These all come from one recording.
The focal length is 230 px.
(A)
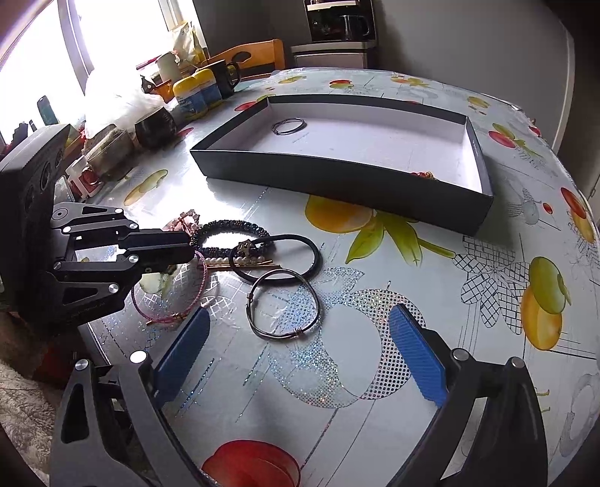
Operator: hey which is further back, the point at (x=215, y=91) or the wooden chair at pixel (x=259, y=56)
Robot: wooden chair at pixel (x=259, y=56)
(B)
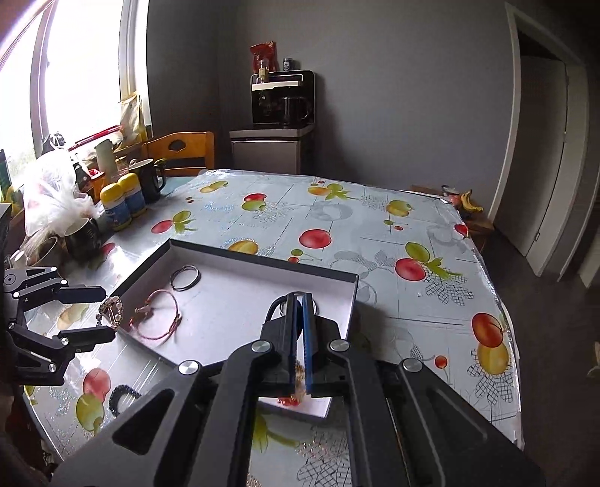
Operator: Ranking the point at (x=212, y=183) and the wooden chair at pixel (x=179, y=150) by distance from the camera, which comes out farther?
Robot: wooden chair at pixel (x=179, y=150)
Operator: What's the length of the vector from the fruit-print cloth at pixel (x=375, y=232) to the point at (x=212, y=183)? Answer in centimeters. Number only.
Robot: 48.1
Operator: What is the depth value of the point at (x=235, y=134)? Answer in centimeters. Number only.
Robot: 110.4
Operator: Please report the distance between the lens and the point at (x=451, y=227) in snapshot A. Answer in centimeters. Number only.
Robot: 14.8
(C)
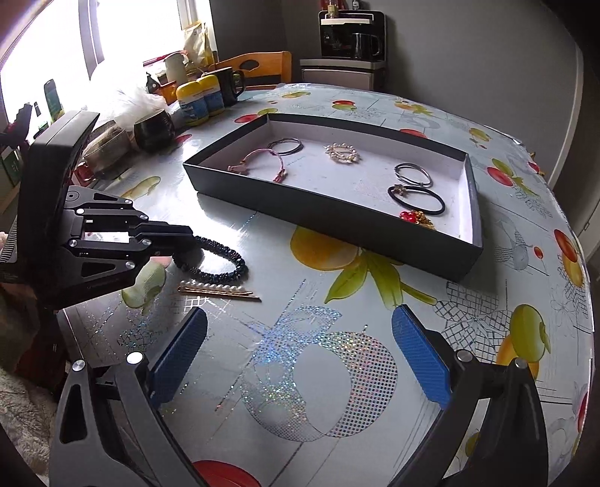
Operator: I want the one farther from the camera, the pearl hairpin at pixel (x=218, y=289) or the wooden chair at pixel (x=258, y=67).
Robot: wooden chair
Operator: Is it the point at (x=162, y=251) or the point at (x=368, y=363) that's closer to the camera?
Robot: point at (x=368, y=363)
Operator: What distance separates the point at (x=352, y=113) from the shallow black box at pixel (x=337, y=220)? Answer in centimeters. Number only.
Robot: 35.2
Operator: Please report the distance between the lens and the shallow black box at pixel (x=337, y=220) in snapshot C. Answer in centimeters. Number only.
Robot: 17.2
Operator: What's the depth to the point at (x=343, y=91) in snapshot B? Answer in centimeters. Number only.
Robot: 111.3
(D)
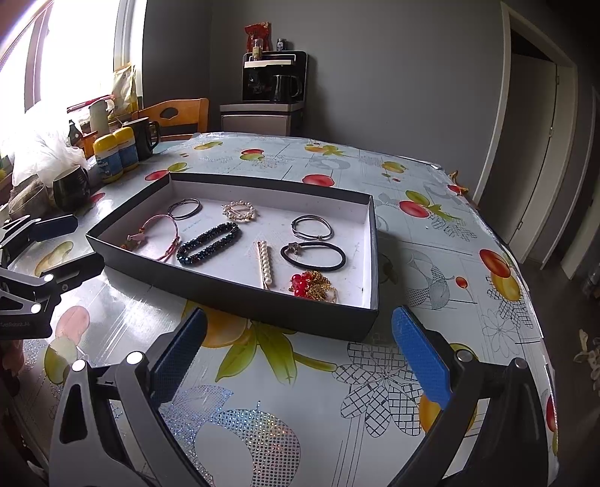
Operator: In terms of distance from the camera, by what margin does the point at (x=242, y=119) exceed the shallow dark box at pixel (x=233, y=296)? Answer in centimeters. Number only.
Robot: 88.9
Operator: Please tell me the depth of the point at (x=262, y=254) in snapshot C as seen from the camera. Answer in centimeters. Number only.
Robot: 18.4
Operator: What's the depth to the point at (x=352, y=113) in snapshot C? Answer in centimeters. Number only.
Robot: 40.5
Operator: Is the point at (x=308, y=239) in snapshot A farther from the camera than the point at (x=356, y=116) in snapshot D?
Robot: No
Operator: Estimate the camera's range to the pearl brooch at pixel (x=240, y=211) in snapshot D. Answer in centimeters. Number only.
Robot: 28.5
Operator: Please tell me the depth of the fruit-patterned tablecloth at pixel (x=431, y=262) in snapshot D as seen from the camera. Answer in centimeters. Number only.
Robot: 23.0
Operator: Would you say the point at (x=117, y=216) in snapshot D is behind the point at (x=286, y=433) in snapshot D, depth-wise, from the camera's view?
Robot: Yes
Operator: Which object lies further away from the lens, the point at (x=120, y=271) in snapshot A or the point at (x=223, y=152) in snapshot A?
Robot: point at (x=223, y=152) in snapshot A
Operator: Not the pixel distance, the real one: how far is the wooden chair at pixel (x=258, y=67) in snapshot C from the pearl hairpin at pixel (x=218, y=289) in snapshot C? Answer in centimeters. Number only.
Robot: 91.0
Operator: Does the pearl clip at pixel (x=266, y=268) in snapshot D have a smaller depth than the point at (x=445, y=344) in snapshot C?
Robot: No
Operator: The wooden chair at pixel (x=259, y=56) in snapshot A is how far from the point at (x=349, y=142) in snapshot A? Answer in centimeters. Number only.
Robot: 75.7
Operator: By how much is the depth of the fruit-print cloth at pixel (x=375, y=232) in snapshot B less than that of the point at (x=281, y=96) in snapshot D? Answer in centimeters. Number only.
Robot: 70.3
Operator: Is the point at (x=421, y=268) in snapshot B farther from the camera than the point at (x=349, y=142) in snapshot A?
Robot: Yes
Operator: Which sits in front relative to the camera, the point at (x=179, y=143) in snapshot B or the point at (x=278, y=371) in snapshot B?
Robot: point at (x=278, y=371) in snapshot B
